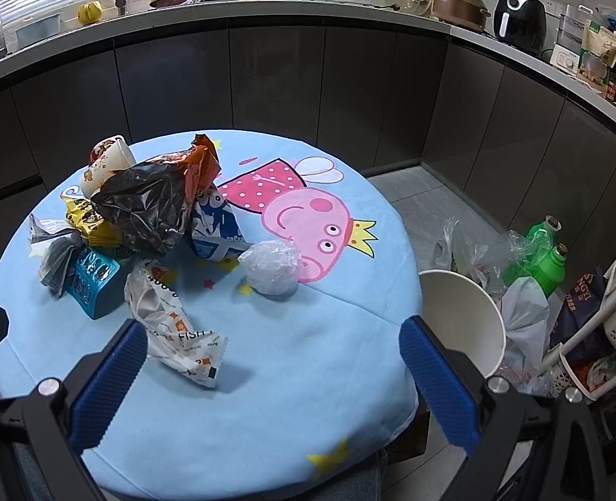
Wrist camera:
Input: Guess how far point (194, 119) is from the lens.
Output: Somewhere near 34.3 inches.
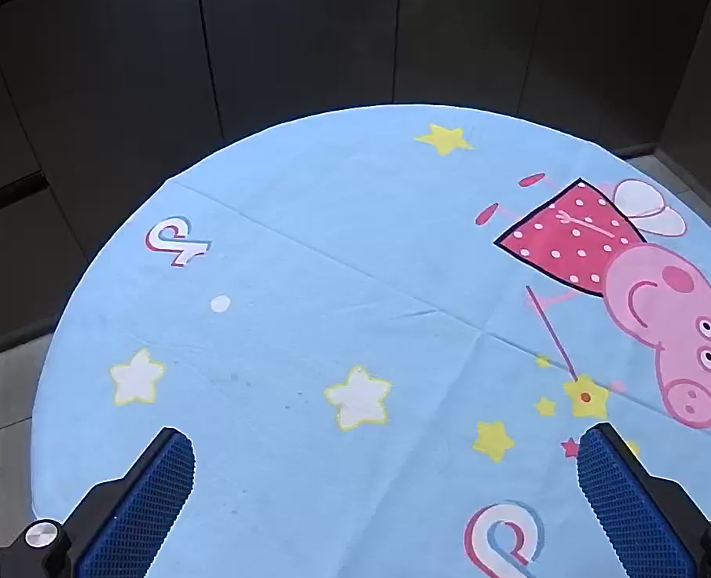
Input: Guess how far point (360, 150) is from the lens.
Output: Somewhere near 16.3 inches.
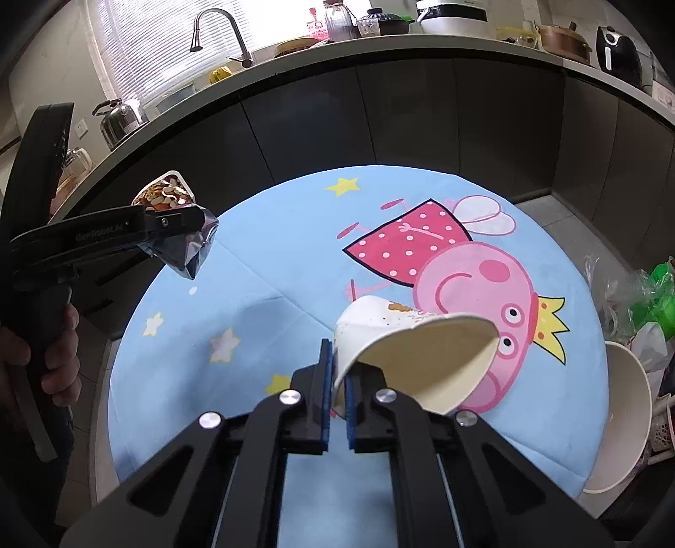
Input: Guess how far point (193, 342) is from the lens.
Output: Somewhere near 9.4 inches.
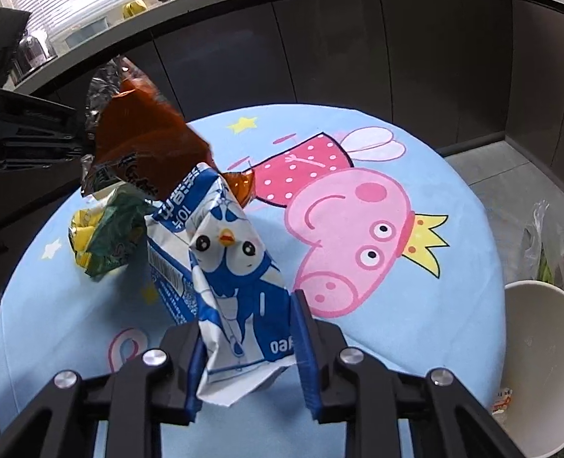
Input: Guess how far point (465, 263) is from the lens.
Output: Somewhere near 7.5 inches.
